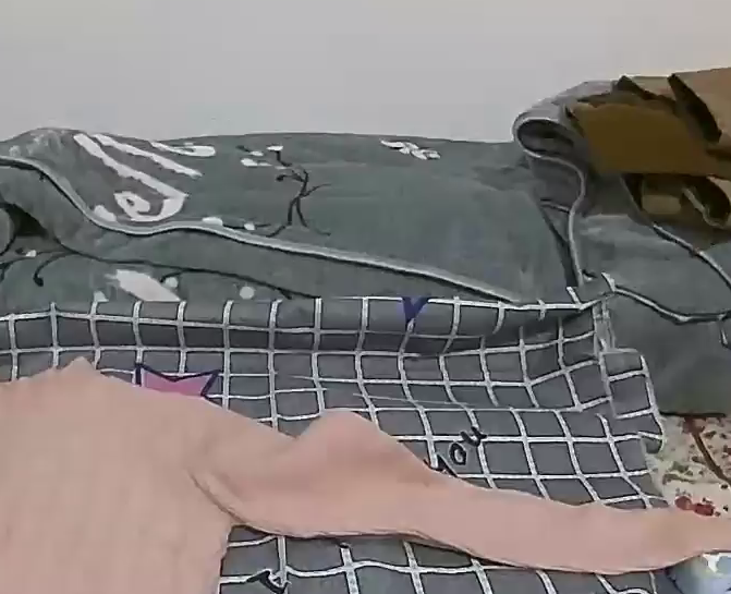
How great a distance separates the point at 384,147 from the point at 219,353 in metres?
0.415

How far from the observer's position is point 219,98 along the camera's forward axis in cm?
96.3

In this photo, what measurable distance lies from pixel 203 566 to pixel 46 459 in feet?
0.569

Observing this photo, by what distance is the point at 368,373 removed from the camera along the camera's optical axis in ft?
2.121

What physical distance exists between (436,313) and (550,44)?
0.603m

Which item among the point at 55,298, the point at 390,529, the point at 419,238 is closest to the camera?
the point at 390,529

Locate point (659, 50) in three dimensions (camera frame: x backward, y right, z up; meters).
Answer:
(-1.014, 0.507, 0.436)

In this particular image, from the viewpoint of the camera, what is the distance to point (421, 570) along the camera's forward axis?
388 millimetres

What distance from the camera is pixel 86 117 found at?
3.121 ft

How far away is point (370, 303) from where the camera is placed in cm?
62.7

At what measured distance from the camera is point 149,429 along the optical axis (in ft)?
1.654

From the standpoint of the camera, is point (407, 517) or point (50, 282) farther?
point (50, 282)

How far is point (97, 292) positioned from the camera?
0.619m

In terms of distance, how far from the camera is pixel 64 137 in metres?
0.747

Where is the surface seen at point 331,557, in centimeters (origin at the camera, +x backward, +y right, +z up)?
(-39.1, -1.8, -15.8)

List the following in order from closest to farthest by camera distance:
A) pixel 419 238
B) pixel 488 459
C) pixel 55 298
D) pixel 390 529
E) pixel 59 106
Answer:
1. pixel 390 529
2. pixel 488 459
3. pixel 55 298
4. pixel 419 238
5. pixel 59 106

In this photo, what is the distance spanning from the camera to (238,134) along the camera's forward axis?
3.076ft

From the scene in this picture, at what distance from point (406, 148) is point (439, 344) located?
369 millimetres

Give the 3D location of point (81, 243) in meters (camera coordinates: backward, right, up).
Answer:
(-0.645, -0.284, 0.063)

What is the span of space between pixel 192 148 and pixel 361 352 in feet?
1.139

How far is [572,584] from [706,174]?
1.439 ft

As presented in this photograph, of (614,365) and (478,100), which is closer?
(614,365)

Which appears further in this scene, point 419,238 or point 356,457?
point 419,238
